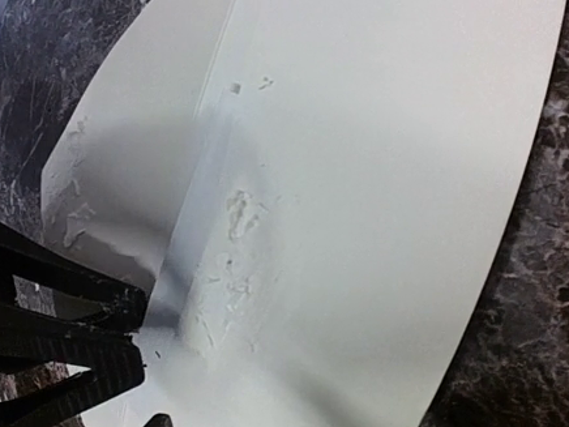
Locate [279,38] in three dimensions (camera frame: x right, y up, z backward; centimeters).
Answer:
(-0.2, 5.4, -13.1)

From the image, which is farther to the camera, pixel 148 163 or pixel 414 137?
pixel 148 163

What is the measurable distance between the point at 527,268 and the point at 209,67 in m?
0.119

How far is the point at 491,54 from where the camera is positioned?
3.62 inches

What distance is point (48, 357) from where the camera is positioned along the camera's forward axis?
0.363ft

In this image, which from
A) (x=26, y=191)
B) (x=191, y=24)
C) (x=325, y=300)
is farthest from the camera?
(x=26, y=191)

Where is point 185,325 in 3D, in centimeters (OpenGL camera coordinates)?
(-3.3, -3.7, -14.4)

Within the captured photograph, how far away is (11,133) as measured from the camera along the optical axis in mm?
302

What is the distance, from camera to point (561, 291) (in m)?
0.080

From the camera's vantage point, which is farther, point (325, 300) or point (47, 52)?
point (47, 52)

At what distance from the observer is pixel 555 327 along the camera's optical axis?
0.080 meters

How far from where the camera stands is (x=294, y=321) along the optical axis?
4.63 inches

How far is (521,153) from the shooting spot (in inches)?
3.42

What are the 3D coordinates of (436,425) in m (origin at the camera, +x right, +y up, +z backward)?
(0.032, -0.045, -0.084)

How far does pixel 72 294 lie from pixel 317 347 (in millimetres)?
93

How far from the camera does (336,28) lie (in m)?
0.119

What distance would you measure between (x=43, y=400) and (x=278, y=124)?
0.111 metres

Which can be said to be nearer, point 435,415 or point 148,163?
point 435,415

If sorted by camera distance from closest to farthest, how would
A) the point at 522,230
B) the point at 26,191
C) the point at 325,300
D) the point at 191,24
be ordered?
1. the point at 522,230
2. the point at 325,300
3. the point at 191,24
4. the point at 26,191

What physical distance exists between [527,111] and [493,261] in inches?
1.33

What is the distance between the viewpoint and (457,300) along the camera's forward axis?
0.304 feet

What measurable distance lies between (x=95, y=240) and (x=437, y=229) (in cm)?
12.6

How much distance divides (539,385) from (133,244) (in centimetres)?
14.0
